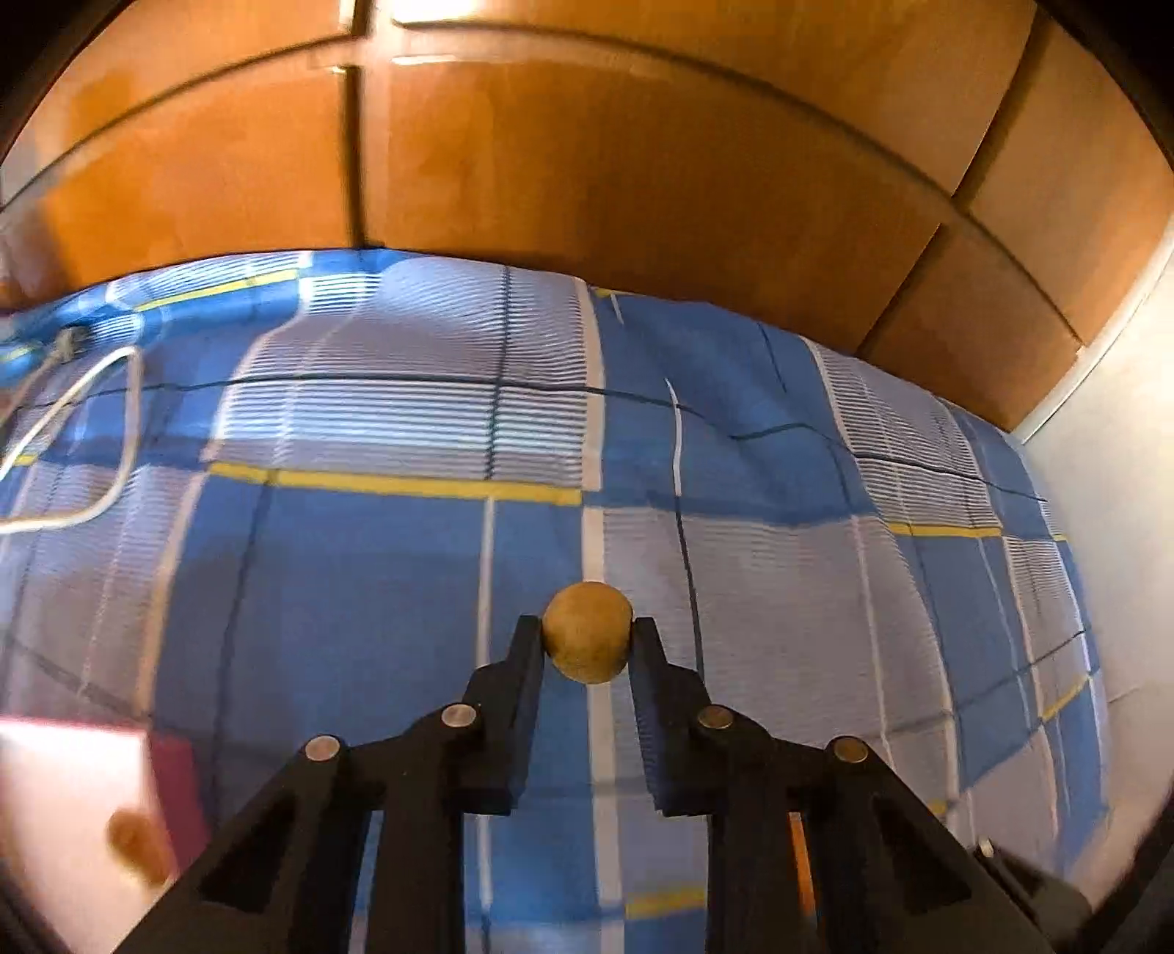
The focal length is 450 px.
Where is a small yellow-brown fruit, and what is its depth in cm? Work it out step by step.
Pixel: (588, 617)
Opposite edges: (579, 681), (591, 581)
Apparent span = sqrt((591 - 579)^2 + (681 - 581)^2) = 101 px
Real span ≈ 2.7 cm
Distance from the camera = focal length * real span / apparent span = 450 * 2.7 / 101 = 12.0 cm
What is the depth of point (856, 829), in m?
0.042
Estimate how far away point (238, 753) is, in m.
0.102
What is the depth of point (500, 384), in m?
0.185
